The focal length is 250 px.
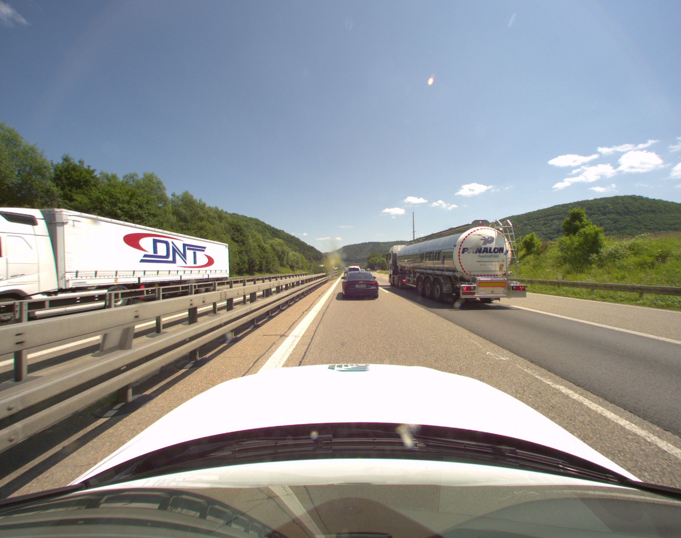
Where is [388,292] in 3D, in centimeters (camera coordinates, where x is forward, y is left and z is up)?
(1648, -282, -159)

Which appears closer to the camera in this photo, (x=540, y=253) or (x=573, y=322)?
(x=573, y=322)

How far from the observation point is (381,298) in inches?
516

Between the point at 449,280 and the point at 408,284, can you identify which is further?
the point at 408,284

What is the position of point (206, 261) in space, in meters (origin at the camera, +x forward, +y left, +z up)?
(19.53, 10.60, 0.45)

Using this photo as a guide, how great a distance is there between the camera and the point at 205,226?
1847 inches

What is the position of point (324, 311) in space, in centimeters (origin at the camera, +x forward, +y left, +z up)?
(915, 75, -157)

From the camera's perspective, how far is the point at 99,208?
27.9m

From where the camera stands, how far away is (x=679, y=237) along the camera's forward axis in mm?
14674

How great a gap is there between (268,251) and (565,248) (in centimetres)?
7078

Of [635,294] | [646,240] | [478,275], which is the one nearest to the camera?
[478,275]

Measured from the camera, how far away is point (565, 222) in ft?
97.6

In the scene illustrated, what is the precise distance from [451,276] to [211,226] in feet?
158

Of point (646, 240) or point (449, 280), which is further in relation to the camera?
point (646, 240)

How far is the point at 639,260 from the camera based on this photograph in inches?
560

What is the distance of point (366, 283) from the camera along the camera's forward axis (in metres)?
12.2

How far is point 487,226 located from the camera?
30.6 ft

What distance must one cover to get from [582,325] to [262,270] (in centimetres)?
7214

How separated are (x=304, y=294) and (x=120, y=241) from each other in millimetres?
9138

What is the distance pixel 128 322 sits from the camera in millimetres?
2727

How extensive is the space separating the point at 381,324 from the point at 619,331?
5513mm

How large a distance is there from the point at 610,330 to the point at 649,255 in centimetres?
1410

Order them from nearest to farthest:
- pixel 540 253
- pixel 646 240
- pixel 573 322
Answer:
pixel 573 322 < pixel 646 240 < pixel 540 253
